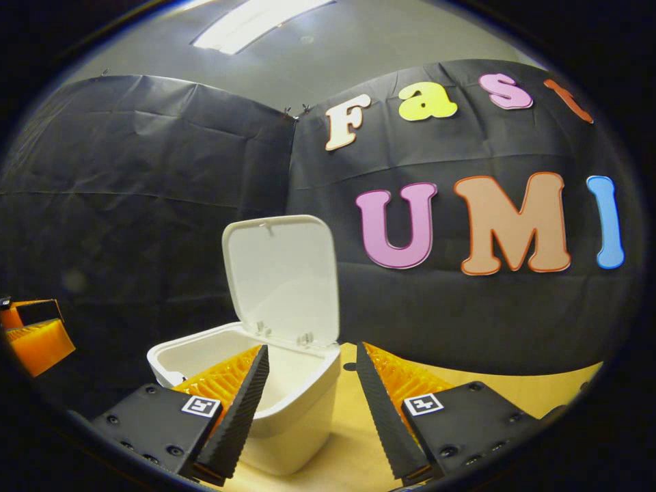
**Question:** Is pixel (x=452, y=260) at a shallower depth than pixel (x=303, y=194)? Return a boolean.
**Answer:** True

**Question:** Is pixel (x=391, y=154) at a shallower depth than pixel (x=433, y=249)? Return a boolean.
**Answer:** False

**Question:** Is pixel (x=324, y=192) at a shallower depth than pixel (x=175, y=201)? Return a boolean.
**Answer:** False

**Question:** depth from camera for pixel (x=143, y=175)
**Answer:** About 65.6 cm.

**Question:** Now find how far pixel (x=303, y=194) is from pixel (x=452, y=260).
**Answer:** About 79.7 cm.

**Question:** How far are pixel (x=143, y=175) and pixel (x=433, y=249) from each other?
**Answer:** About 113.7 cm.

